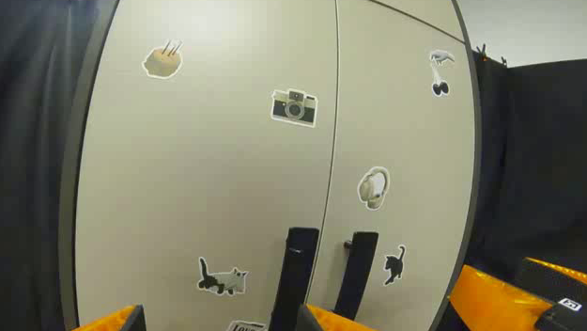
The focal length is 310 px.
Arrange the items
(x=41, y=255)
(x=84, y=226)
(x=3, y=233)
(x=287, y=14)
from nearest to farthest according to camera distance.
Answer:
1. (x=84, y=226)
2. (x=287, y=14)
3. (x=3, y=233)
4. (x=41, y=255)

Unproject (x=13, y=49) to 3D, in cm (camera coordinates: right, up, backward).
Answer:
(-63.5, 34.0, -42.9)

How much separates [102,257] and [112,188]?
77 millimetres

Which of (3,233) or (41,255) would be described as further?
(41,255)

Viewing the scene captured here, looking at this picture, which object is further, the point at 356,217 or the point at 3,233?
the point at 3,233

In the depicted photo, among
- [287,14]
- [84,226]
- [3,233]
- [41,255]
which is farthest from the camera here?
[41,255]

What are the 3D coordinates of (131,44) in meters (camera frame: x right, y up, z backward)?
(-0.150, 0.138, -0.239)

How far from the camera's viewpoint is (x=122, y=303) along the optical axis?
232mm

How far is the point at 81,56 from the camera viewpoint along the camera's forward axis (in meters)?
0.632

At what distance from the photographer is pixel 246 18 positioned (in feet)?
0.918

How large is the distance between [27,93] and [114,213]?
2.073ft

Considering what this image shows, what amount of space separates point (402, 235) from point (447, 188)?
9.2cm

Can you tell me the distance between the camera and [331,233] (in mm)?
300

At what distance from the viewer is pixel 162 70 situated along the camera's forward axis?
0.820 feet

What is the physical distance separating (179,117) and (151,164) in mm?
55

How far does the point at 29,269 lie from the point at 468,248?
999 millimetres

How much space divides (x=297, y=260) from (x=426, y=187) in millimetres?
188

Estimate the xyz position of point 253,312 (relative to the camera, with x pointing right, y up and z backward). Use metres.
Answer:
(-0.034, -0.173, -0.277)

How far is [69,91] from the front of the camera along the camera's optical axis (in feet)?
2.038

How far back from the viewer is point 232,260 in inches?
10.63

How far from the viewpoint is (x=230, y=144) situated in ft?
0.889

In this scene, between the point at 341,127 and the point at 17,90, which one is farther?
the point at 17,90

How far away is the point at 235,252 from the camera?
0.271 m
